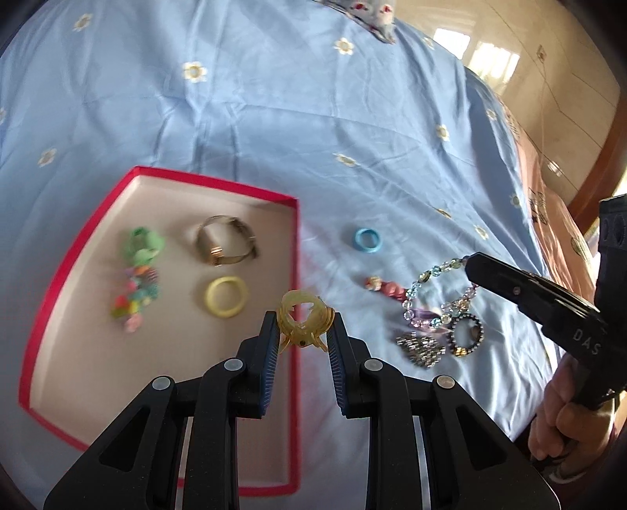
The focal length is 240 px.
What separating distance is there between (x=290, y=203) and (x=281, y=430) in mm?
234

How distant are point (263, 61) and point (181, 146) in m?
0.231

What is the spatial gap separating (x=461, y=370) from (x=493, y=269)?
149 mm

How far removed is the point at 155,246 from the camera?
194 mm

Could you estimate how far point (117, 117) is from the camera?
10.80 inches

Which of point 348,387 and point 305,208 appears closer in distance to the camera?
point 348,387

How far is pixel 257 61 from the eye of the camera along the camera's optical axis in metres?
0.342

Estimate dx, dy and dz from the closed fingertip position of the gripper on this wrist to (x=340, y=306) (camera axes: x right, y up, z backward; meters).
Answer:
(0.037, -0.012, -0.097)

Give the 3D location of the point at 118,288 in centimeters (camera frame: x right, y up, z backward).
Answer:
(-16.1, -2.7, -16.6)

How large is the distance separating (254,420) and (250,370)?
0.347ft

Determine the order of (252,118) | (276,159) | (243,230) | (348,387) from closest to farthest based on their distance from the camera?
1. (348,387)
2. (243,230)
3. (276,159)
4. (252,118)

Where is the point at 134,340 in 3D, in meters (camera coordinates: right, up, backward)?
(-0.132, -0.064, -0.148)

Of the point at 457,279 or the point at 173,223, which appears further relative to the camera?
the point at 457,279

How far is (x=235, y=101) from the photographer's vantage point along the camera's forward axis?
359 mm

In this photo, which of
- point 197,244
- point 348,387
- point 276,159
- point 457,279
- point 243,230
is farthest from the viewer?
point 276,159

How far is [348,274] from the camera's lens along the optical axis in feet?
0.848

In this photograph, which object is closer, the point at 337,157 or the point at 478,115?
the point at 337,157

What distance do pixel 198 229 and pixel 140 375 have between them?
0.140 meters

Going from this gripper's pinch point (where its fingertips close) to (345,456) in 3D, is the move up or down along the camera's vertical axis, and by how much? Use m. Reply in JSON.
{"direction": "down", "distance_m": 0.116}

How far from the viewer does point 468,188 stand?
0.528 m

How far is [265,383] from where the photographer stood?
0.074 m

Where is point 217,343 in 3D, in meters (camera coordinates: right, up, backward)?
(-0.066, -0.067, -0.173)

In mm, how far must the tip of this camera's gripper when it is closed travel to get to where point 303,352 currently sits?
73

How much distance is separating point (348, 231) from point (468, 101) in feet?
2.306

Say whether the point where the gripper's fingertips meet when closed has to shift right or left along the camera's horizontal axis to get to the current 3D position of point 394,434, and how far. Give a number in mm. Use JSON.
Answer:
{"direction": "right", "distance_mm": 24}

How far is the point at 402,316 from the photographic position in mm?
239

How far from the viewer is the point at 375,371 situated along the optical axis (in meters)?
0.073
